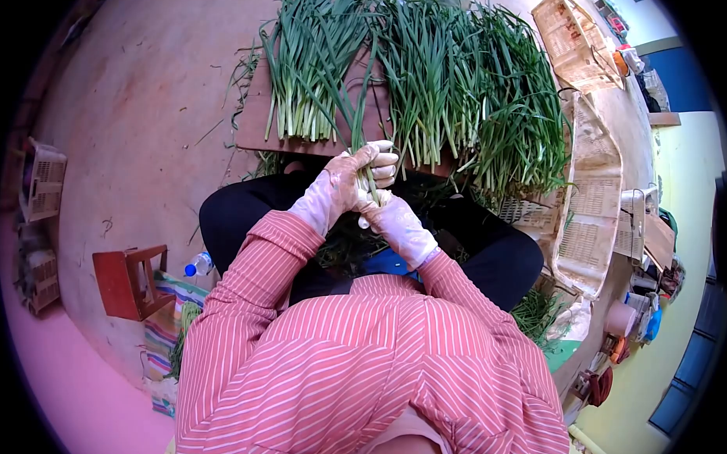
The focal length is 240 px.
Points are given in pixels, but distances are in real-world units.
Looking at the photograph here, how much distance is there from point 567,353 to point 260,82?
186.7 cm

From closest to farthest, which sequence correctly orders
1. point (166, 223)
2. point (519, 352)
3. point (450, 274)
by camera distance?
point (519, 352)
point (450, 274)
point (166, 223)

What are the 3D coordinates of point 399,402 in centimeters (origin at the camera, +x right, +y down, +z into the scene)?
(2.6, 12.6, 13.6)

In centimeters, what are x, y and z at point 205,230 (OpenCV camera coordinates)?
(-24.2, 0.3, 30.9)

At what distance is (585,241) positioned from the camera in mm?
724

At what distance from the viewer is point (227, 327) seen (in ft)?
0.658

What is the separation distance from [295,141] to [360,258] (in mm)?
399

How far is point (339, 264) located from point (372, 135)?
414 millimetres

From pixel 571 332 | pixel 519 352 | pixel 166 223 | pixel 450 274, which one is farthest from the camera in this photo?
pixel 571 332

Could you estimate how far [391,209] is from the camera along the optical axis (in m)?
0.357

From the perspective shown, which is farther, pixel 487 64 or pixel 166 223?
pixel 166 223

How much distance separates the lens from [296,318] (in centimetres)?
21.7

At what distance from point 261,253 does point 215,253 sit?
10.1cm

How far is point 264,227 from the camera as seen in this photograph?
30.2 centimetres

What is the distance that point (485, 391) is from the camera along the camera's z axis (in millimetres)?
148

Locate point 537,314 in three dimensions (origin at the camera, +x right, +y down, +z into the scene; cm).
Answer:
(87.4, 43.4, 90.9)

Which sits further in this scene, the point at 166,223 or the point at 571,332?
the point at 571,332

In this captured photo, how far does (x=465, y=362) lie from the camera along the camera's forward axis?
175mm

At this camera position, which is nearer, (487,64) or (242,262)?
(242,262)

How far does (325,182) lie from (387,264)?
12.95 inches

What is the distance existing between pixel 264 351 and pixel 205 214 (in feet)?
0.790

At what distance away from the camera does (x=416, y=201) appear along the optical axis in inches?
29.74

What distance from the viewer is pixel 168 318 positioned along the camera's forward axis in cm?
73.5
